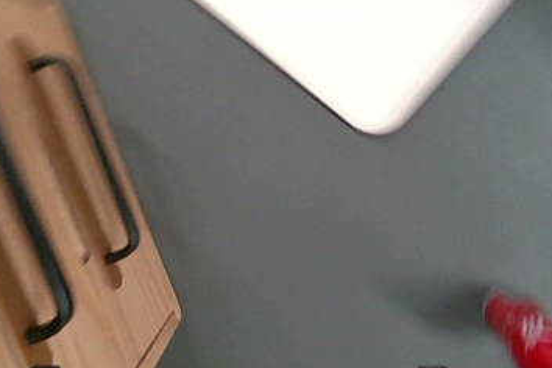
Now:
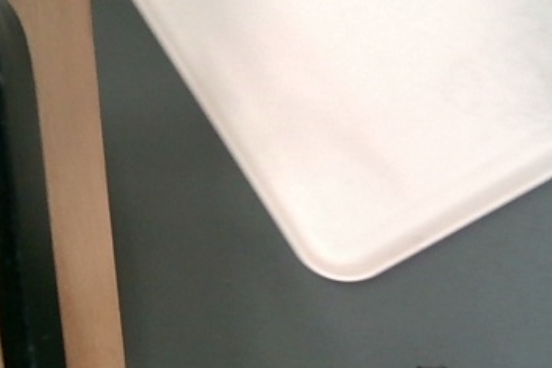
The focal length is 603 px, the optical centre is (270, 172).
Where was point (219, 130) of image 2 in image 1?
[272, 64]
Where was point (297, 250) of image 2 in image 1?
[347, 121]
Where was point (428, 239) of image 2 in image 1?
[425, 89]
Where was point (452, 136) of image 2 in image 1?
[419, 19]
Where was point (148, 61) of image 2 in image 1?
[212, 34]
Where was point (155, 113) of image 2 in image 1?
[225, 67]
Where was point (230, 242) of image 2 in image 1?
[300, 136]
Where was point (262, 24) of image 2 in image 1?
out of view
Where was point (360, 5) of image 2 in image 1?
out of view
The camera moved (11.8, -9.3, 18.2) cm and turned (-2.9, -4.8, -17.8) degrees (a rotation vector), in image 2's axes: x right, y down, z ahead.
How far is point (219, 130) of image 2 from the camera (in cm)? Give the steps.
Same point in image 1: (272, 64)
Lens distortion: small
Corrected for the turn = (272, 64) rotated by (2.9, 4.8, 17.8) degrees = (360, 46)
Shift in x = 360 - 219 = 141 px
Pixels from centre = 360 - 270 = 90 px
Depth = (focal length · move right - pixels from centre · move ahead) / shift = (603 · 11.8 - 90 · 18.2) / 141 = (7115.4 - 1638) / 141 = 5477.4 / 141 = 38.8 cm
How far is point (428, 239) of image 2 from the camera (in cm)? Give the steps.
Same point in image 1: (425, 89)
Lens distortion: small
Corrected for the turn = (425, 89) rotated by (2.9, 4.8, 17.8) degrees = (504, 117)
Shift in y = 117 - 239 = -122 px
Pixels from centre = 117 - 172 = -55 px
Depth = (focal length · move down - pixels from centre · move ahead) / shift = (603 · (-9.3) - (-55) · 18.2) / (-122) = (-5607.9 - (-1001)) / (-122) = -4606.9 / (-122) = 37.8 cm
